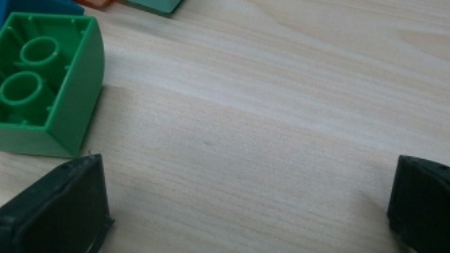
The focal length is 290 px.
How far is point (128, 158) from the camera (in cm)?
10.7
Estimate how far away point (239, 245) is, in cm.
9.3
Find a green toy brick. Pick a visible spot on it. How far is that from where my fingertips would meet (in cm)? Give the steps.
Where the fingertips would meet: pixel (245, 162), depth ≈ 11.2 cm
Green toy brick: pixel (23, 109), depth ≈ 9.3 cm
Ahead = object depth - fingertip depth = 9.3 - 11.2 = -1.9 cm
Right of the fingertips ≈ -7.2 cm
Down from the fingertips ≈ -1.8 cm
Distance = sqrt(ahead^2 + right^2 + down^2) = sqrt((-1.9)^2 + (-7.2)^2 + (-1.8)^2) = 7.7 cm
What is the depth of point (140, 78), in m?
0.124
